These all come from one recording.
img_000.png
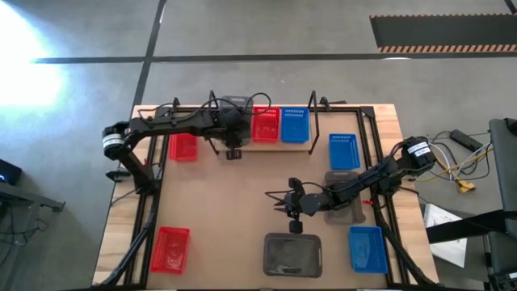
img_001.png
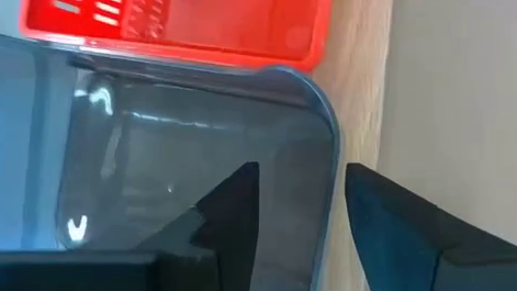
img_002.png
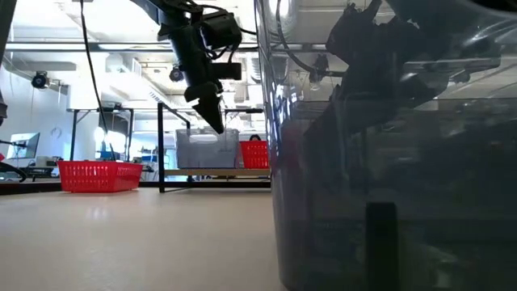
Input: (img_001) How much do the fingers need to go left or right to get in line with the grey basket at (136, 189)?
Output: Left: 10.8 centimeters
